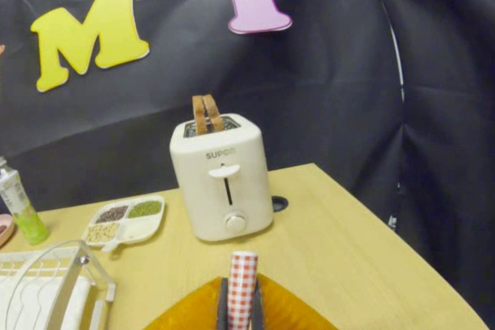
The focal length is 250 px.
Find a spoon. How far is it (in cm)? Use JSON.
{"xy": [242, 283], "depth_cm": 11.5}
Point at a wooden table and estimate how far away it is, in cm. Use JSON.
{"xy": [371, 283], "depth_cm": 23.6}
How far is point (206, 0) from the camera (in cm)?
44.7
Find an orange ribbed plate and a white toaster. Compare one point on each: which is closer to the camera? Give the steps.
Orange ribbed plate: pixel (183, 321), depth ≈ 9.0 cm
White toaster: pixel (222, 188), depth ≈ 31.7 cm
Comparison: 9.0 < 31.7
Closer to the camera: orange ribbed plate
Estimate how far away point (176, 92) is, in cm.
54.2
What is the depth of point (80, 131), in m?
0.537
